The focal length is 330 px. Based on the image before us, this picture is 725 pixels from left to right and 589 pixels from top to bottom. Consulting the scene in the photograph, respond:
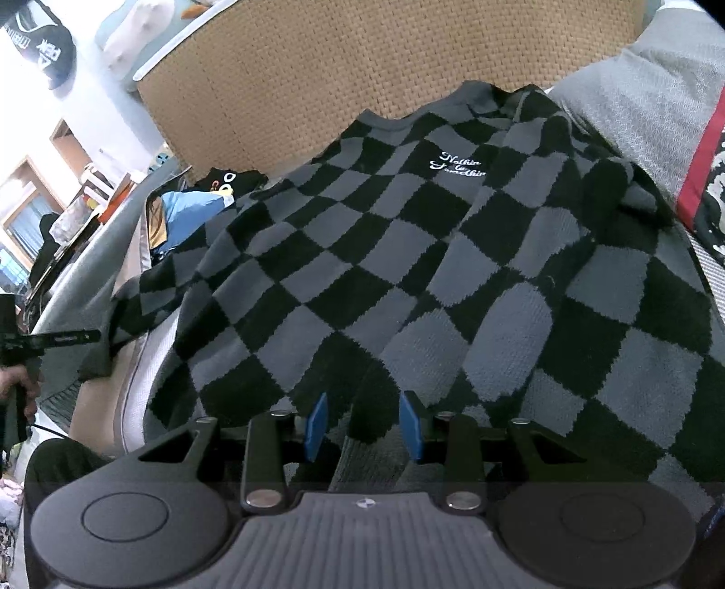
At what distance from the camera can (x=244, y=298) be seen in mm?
366

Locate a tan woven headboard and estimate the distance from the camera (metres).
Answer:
(363, 68), 0.493 metres

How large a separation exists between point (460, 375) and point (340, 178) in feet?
1.35

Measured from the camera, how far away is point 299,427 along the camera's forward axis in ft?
0.32

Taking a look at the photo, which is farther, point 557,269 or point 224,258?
point 224,258

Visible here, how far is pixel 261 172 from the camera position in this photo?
2.289 ft

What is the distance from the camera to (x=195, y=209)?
57.3 centimetres

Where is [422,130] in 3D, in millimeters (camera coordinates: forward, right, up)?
(447, 93, 288)

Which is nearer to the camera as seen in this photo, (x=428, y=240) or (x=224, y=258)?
(x=428, y=240)

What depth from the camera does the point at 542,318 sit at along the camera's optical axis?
0.20m

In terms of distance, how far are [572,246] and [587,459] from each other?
200mm

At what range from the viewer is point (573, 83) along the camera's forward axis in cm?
32.7

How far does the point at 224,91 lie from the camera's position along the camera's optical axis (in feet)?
1.84

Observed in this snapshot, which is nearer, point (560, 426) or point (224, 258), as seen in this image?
point (560, 426)

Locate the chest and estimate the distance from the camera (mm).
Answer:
[458,166], 390 mm

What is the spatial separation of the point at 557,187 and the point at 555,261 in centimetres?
9.2

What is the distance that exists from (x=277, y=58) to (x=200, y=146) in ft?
0.97

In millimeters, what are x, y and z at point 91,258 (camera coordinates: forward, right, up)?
(496, -527, 123)

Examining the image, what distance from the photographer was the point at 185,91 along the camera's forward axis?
55.9cm
